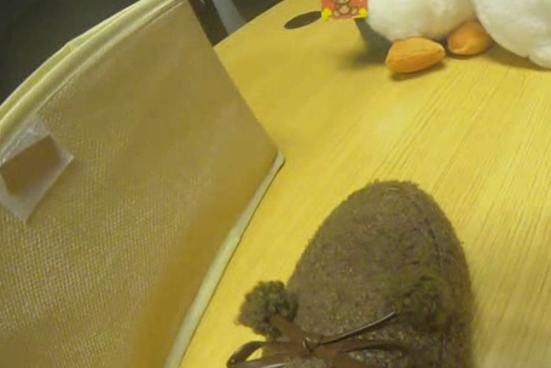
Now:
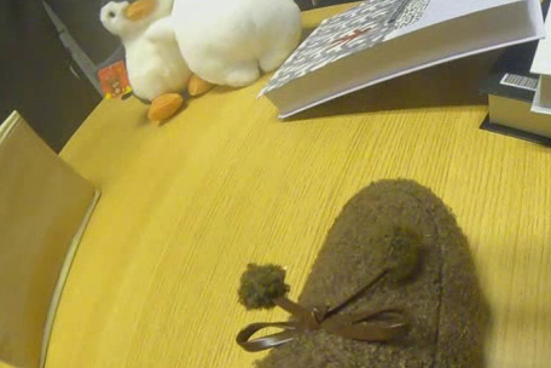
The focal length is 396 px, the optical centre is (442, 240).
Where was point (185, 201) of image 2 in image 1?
[522, 237]
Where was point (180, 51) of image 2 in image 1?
out of view
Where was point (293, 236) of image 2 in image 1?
out of view
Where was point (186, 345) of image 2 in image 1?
out of view
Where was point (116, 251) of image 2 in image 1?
hidden
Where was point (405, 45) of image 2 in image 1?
out of view
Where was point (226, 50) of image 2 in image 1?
out of view
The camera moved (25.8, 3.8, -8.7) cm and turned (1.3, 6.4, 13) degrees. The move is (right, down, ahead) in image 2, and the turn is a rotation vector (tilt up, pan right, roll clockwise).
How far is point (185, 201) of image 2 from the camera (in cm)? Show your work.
Same point in image 1: (522, 237)
Lens distortion: too large to triangulate
Estimated depth: about 31.2 cm
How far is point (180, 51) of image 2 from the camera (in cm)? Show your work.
Same point in image 1: out of view, so can't triangulate
Estimated depth: about 33.9 cm
